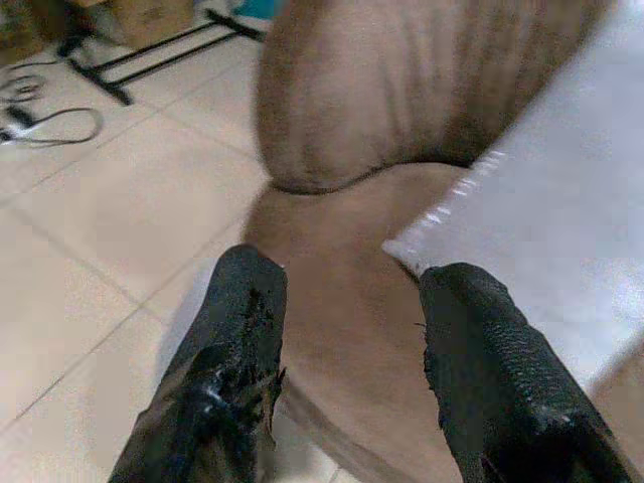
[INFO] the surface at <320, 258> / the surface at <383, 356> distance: 0.162 m
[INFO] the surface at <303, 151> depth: 0.592 m
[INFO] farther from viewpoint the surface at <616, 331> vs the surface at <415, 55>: the surface at <415, 55>
